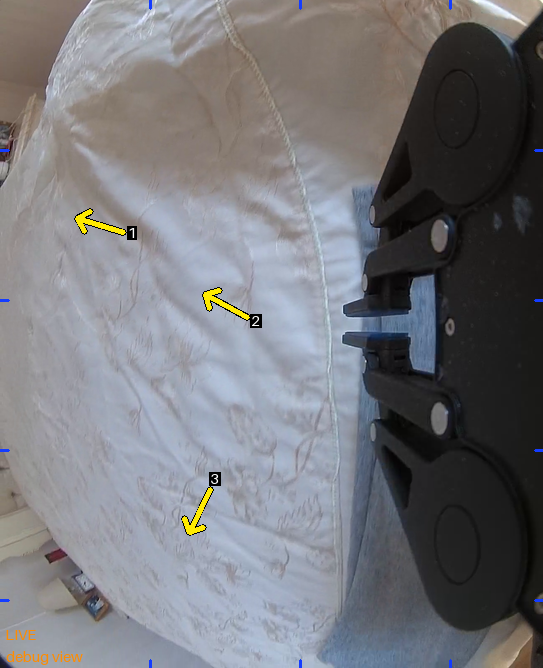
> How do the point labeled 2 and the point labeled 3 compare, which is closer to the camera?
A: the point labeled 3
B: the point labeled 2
B: the point labeled 2
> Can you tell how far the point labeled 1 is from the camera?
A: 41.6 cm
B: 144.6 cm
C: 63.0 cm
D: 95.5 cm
A: 41.6 cm
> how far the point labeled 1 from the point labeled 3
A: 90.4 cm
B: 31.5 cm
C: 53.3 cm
C: 53.3 cm
